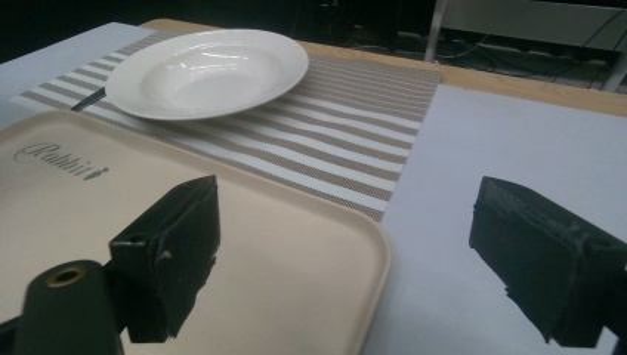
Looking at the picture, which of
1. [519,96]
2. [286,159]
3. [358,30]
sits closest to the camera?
[286,159]

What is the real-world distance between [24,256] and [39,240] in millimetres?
13

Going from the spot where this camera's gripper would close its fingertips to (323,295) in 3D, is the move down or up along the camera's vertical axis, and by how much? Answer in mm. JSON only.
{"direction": "down", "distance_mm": 64}

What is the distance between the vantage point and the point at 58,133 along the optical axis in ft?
1.052

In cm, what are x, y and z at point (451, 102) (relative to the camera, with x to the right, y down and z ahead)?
(15.0, -8.0, 34.5)

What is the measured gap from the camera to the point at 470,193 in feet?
0.821

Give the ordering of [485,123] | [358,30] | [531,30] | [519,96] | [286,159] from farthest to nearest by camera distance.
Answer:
1. [358,30]
2. [531,30]
3. [519,96]
4. [485,123]
5. [286,159]

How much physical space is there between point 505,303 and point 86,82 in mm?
498

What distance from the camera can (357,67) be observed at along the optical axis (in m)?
0.411

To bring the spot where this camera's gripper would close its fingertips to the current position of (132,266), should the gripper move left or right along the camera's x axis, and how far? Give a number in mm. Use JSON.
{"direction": "left", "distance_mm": 44}

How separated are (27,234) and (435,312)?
0.284m

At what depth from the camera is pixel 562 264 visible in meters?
0.062

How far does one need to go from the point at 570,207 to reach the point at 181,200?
275mm

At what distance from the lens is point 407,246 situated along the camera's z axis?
218mm

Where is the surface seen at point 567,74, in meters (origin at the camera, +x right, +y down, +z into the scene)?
(1.303, -0.526, 1.635)

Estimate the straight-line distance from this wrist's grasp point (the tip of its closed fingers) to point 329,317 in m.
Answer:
0.101

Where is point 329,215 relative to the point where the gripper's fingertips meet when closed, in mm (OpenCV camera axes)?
(3, 21, 119)

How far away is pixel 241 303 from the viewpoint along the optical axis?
0.190m

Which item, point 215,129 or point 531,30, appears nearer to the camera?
point 215,129

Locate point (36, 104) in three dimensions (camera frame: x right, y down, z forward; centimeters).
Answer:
(-32.1, -8.5, 37.1)

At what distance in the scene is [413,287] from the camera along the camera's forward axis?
0.644 feet

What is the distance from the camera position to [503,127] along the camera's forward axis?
0.311 meters

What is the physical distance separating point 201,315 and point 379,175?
0.166 m

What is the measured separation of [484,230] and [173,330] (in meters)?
0.080

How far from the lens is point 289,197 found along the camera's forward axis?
0.796 feet

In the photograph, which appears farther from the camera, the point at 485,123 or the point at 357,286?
the point at 485,123

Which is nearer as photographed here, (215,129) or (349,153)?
(349,153)
